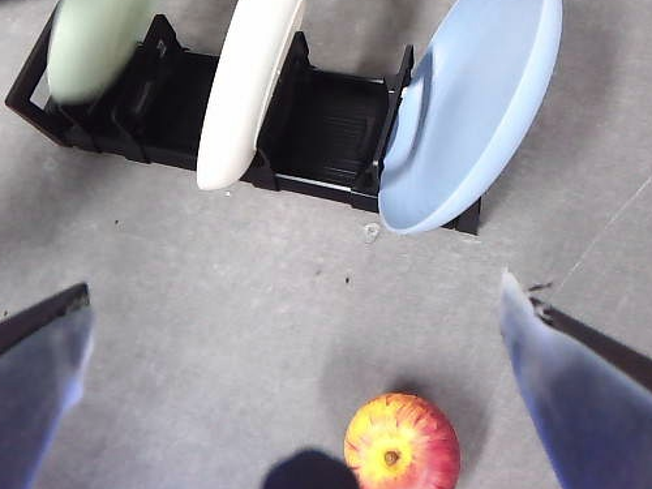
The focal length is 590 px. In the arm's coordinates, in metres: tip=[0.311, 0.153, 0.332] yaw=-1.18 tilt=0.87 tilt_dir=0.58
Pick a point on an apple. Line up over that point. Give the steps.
Apple: at (400, 440)
Where the gripper would land: (386, 421)
Gap right in the picture ~ 0.008 m
Gap up in the picture ~ -0.011 m
Picture right, in the arm's axes = (cos(yaw), sin(yaw)) = (cos(-1.18), sin(-1.18)) = (0.381, -0.925)
Picture up, in the arm's axes = (-sin(yaw), cos(yaw)) = (0.925, 0.381)
Move = gap right * picture right + gap up * picture up = 0.008 * (0.381, -0.925) + (-0.011) * (0.925, 0.381) = (-0.007, -0.012) m
New position = tip + move = (0.311, 0.153) + (-0.007, -0.012) = (0.304, 0.141) m
Length of the move = sqrt((-0.007)**2 + (-0.012)**2) = 0.014 m
Lined up already (within 0.02 m)? 0.014 < 0.02, so yes
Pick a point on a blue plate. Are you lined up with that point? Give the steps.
Blue plate: at (476, 91)
Where the gripper would land: (386, 421)
Gap right in the picture ~ 0.075 m
Gap up in the picture ~ 0.209 m
Picture right, in the arm's axes = (cos(yaw), sin(yaw)) = (cos(-1.18), sin(-1.18)) = (0.381, -0.925)
Picture up, in the arm's axes = (-sin(yaw), cos(yaw)) = (0.925, 0.381)
Move = gap right * picture right + gap up * picture up = 0.075 * (0.381, -0.925) + 0.209 * (0.925, 0.381) = (0.222, 0.010) m
New position = tip + move = (0.311, 0.153) + (0.222, 0.010) = (0.533, 0.163) m
Length of the move = sqrt(0.222**2 + 0.010**2) = 0.222 m
Lined up (within 0.02 m)? 0.222 >= 0.02, so no
